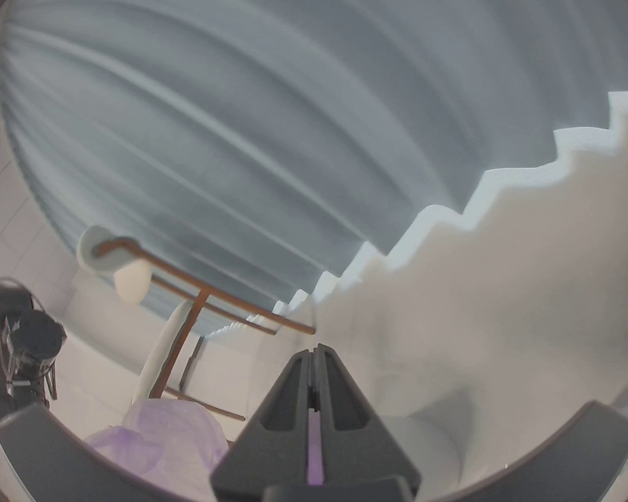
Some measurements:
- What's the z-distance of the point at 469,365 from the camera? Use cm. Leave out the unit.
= 24.7
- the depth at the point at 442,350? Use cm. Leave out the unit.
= 30.2
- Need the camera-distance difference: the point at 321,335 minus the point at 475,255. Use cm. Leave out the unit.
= 29.7
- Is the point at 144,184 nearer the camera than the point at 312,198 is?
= No.
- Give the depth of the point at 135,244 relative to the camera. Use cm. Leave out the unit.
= 46.8
